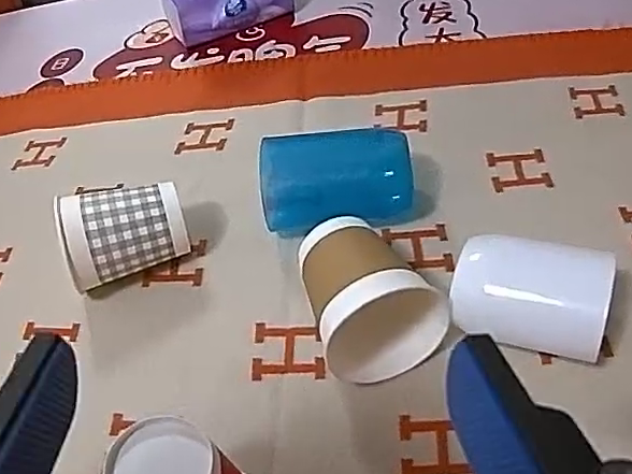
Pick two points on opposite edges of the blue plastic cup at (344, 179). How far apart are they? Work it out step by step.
Physical size ≈ 10.2 cm
Opposite edges: (261, 187), (413, 174)
Apparent size = √((413 − 261)² + (187 − 174)²) = 153 px
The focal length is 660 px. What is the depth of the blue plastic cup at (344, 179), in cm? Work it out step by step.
Distance = focal length × physical size / apparent size = 660 × 10.2 / 153 = 44.0 cm
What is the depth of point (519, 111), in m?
0.522
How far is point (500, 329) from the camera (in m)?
0.344
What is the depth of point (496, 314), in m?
0.340
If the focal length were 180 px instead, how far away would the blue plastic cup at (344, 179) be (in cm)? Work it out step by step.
Distance = focal length × physical size / apparent size = 180 × 10.2 / 153 = 12.0 cm
